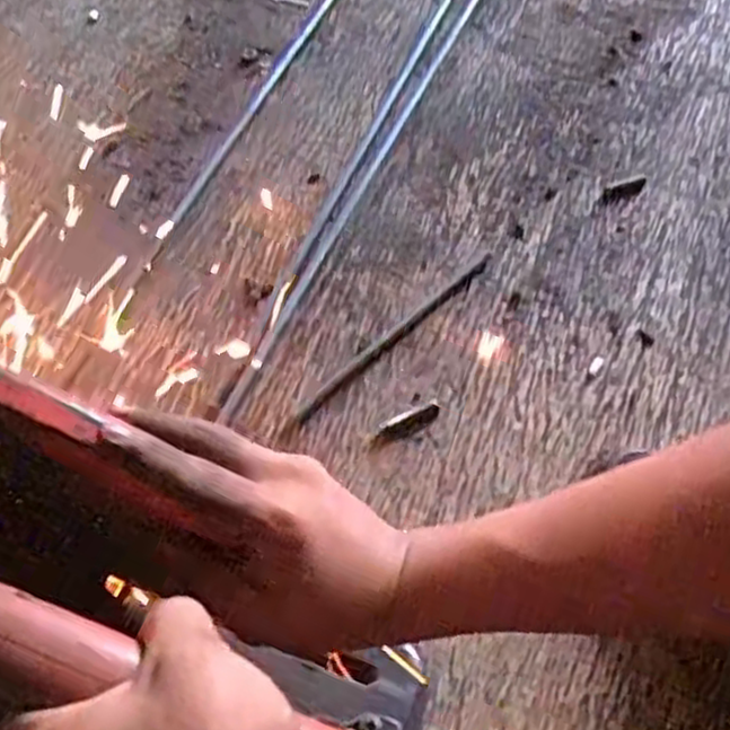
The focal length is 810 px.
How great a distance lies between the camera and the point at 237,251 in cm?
89.1

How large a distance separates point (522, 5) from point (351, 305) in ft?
1.800

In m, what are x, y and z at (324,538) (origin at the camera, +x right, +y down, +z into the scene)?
(-0.017, 0.074, 0.345)

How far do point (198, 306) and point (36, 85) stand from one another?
0.467 meters

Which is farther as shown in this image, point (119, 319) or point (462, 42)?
point (462, 42)

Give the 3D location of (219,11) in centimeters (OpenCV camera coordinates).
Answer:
(-20.7, -50.1, 113.5)

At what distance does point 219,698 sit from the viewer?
0.252 meters

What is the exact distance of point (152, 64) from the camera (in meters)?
1.086

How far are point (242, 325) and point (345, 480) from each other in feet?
0.692

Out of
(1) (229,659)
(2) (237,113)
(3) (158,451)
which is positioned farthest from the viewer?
(2) (237,113)

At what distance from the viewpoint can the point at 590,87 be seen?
3.265ft

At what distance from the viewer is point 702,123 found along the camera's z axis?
0.952m

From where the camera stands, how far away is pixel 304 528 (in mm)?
339

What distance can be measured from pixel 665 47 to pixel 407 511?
2.302ft

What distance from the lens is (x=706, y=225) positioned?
2.866 ft

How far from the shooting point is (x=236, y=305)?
86.5 cm

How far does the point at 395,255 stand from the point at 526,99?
0.294 m

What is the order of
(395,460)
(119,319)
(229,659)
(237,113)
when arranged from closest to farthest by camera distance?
(229,659)
(395,460)
(119,319)
(237,113)

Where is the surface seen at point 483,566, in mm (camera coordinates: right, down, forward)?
(50, 85, 341)

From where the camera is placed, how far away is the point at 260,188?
0.930m

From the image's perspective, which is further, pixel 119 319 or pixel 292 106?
pixel 292 106

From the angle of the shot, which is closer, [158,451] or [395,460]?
[158,451]

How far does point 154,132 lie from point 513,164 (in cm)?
45.6
